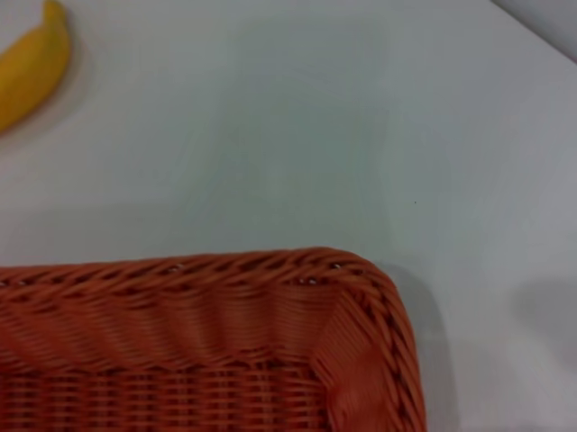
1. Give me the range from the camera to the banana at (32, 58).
About 35.1 cm
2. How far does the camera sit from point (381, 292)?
About 23.5 cm
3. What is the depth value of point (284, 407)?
About 28.8 cm
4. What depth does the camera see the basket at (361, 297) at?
About 24.3 cm
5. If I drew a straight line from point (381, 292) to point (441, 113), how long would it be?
About 16.4 cm
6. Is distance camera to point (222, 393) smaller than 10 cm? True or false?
False
